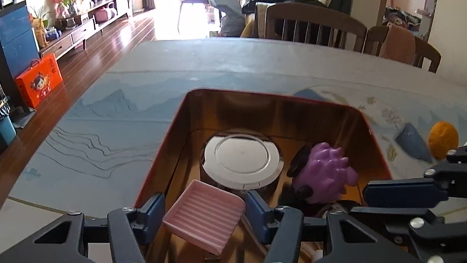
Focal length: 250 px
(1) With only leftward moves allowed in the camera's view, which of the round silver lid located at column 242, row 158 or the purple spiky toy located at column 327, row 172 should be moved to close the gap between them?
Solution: the purple spiky toy
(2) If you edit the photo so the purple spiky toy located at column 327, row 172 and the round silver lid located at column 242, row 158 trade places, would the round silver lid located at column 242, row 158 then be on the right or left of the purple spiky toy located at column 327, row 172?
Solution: right
